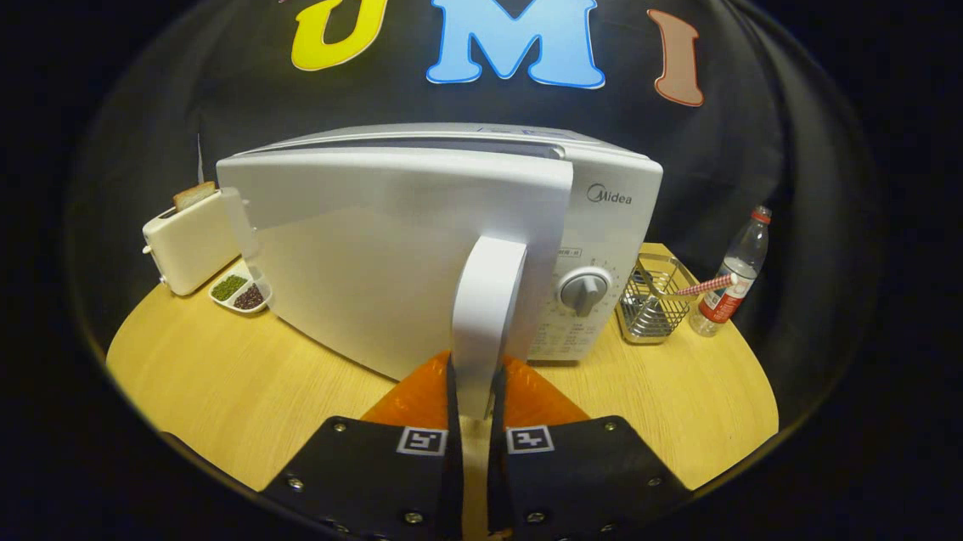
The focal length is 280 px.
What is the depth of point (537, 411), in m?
0.084
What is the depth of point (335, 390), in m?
0.214
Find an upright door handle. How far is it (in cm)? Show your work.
Pixel: (487, 303)
Opposite edges: (452, 321), (506, 332)
Size in pixels = √((506 - 452)² + (332 - 321)²) = 55 px
Actual size ≈ 2.0 cm
Depth = focal length × actual size / size in pixels = 280 × 2.0 / 55 = 10.2 cm
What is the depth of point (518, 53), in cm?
39.9
